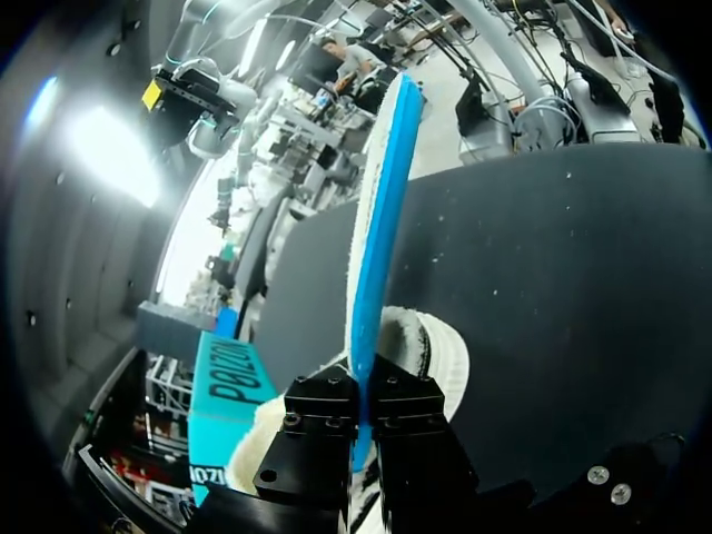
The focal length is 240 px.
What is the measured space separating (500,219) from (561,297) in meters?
0.08

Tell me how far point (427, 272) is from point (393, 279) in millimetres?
43

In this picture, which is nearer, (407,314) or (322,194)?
(407,314)

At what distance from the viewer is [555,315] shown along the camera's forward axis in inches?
4.09

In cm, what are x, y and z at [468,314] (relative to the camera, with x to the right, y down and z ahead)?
(7.6, 3.0, 15.6)

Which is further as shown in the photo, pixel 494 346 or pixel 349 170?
pixel 349 170

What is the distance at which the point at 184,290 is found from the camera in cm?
424.4

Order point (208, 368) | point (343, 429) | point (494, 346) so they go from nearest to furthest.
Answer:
point (343, 429)
point (494, 346)
point (208, 368)

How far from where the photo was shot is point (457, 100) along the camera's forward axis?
143.1cm

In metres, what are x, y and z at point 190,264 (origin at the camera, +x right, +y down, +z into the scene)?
(-3.861, -0.205, 4.241)

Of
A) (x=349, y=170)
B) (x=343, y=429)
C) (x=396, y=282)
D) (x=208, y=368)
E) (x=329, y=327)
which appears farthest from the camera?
(x=349, y=170)

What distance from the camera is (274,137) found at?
304.2 centimetres

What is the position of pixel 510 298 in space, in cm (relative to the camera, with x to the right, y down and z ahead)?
(9.7, 1.7, 13.4)

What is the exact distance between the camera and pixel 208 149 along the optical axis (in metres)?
0.36

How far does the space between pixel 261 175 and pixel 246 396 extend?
4.58 m

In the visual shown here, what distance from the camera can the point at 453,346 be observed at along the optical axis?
14.1 centimetres

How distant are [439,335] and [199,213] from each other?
18.320ft

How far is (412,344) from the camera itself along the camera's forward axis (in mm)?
130

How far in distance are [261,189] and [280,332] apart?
4708 millimetres

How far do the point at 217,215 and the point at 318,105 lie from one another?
1518 mm

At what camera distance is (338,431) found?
64 mm

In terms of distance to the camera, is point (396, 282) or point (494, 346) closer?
point (494, 346)

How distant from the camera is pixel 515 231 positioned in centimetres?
14.4
